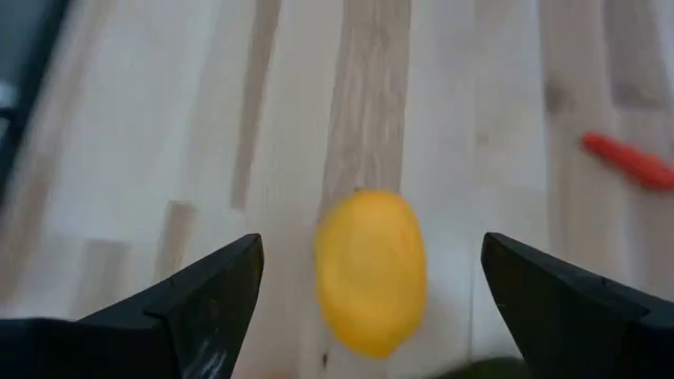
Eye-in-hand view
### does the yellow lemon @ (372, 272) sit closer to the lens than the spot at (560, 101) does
Yes

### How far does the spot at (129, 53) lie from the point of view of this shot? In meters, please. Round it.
Roughly 0.23 m.

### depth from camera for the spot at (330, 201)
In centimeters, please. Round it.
20 cm, roughly.

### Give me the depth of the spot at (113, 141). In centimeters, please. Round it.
The camera is 21 cm from the spot at (113, 141).

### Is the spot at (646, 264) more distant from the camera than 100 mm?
Yes

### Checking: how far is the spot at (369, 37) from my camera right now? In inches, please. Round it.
About 9 in from the camera.

